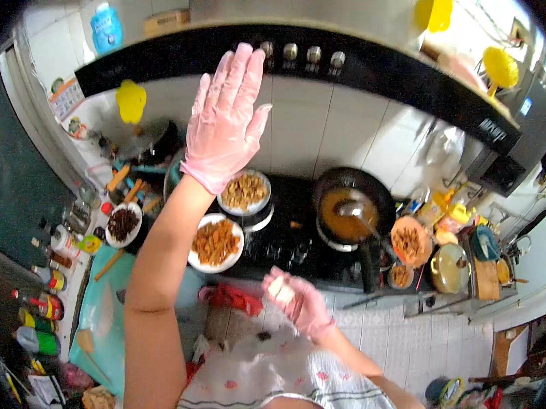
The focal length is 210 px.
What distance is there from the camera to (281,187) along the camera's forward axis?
0.868 metres

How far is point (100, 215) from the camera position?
76.8cm

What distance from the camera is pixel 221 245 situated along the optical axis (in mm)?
711

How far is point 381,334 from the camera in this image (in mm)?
1239

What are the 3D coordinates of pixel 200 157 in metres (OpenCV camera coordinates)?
(-0.084, -0.055, 0.232)

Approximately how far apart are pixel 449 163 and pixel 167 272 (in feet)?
3.274

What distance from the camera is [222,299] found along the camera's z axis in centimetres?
108.6

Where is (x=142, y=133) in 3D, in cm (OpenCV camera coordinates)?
(-50.2, -27.9, 66.2)

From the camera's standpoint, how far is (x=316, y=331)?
13.30 inches

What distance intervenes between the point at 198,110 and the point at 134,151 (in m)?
0.639

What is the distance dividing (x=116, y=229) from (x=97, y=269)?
0.743ft

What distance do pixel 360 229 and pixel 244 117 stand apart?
666mm

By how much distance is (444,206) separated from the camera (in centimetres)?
79.3

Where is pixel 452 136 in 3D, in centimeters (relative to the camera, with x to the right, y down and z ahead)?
(67.2, -26.3, 54.0)

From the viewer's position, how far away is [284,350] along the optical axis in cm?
33.8

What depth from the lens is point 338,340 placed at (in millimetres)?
336
